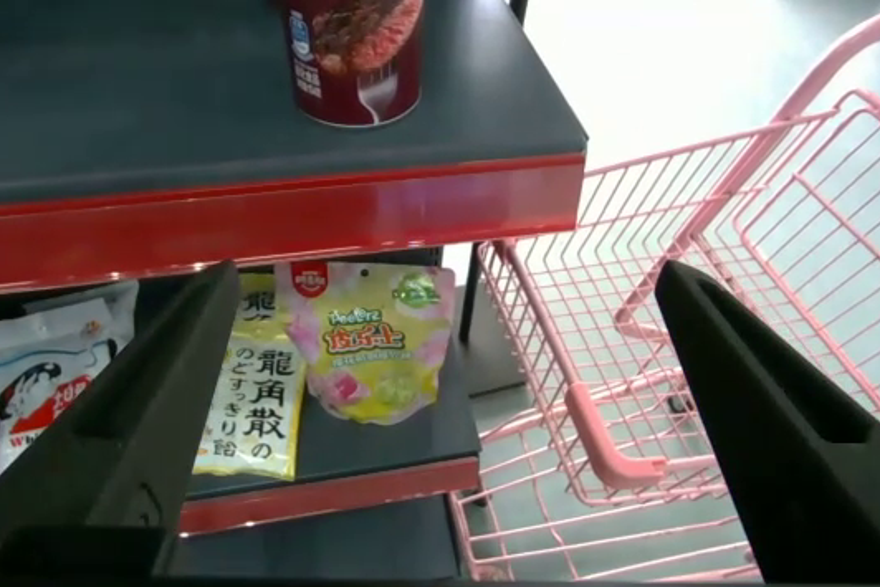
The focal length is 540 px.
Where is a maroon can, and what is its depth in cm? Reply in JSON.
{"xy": [351, 35], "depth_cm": 24.1}
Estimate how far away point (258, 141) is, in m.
0.269
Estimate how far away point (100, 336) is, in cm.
62.2
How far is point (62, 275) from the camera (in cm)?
25.5
